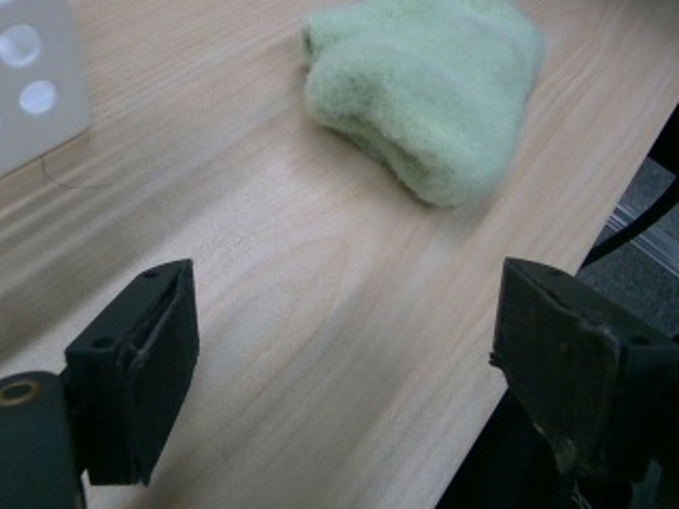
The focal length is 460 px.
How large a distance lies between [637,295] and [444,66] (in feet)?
3.745

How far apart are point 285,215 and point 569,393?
3.50 inches

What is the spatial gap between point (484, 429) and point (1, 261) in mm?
133

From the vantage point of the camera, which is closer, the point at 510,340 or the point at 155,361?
the point at 155,361

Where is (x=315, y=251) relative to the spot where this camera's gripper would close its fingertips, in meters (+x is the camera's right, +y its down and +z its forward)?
(-0.010, -0.008, 0.021)

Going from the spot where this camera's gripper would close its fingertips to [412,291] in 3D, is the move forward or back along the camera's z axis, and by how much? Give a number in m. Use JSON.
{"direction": "forward", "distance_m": 0.024}

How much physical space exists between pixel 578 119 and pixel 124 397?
20.3 cm

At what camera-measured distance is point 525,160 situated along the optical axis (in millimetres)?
178

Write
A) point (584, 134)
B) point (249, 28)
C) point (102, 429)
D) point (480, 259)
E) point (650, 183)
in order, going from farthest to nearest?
point (650, 183), point (584, 134), point (249, 28), point (480, 259), point (102, 429)

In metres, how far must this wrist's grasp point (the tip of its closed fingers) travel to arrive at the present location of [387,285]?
0.025

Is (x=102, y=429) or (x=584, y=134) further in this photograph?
(x=584, y=134)

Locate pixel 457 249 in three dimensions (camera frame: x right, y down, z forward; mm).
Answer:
(37, -2, 149)

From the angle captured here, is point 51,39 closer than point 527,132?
Yes

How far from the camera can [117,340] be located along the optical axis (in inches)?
2.44

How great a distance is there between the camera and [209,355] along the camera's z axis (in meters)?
0.112

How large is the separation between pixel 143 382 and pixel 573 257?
0.480 feet

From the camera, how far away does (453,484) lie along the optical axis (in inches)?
4.73

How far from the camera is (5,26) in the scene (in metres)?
0.088

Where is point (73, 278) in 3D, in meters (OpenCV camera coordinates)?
(-0.067, 0.006, 0.111)

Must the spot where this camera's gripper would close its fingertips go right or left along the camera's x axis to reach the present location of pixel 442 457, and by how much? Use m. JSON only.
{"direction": "right", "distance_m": 0.023}

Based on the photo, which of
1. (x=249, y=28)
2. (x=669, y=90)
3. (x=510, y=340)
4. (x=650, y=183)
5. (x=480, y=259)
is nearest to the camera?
(x=510, y=340)

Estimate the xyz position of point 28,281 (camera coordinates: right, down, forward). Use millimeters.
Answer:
(-76, 7, 108)

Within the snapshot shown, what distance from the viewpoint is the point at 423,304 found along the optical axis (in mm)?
137

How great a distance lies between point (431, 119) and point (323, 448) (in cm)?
9.4

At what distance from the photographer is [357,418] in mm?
116

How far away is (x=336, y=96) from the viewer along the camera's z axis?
5.29 inches

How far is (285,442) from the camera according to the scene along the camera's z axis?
0.108 m
